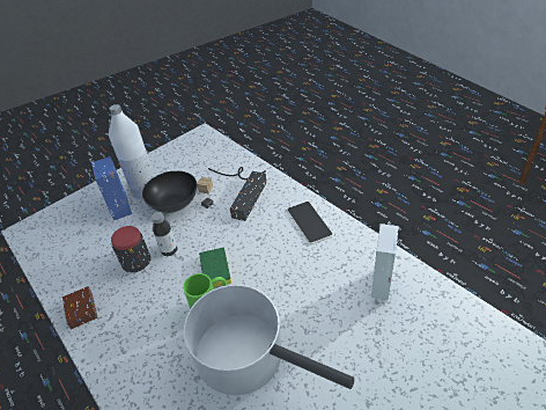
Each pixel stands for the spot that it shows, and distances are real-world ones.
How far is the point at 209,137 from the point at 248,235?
52.4 centimetres

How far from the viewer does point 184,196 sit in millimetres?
1398

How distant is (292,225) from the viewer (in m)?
1.278

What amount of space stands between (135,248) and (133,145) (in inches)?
12.72

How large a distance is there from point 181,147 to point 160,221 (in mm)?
516

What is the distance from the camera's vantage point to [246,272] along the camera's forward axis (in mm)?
1167

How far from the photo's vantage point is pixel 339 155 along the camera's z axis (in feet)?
8.903

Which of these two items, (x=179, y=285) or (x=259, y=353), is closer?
(x=259, y=353)

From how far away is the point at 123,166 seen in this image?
1.326 meters

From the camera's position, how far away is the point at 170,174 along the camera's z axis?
4.624 ft

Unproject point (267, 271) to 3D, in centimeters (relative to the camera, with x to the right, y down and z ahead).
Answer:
(-1.4, 17.2, 116.5)

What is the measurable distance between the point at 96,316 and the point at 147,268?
181mm

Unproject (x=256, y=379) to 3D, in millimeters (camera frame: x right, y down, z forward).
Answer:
(-35, 351, 909)

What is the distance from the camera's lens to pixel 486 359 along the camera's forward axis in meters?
0.960

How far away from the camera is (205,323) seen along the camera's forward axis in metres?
1.030

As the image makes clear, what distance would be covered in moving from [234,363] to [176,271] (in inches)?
12.40

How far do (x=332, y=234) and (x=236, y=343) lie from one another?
399mm

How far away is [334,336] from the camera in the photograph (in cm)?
102.0

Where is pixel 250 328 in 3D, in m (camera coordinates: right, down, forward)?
(-0.053, 0.286, 1.044)
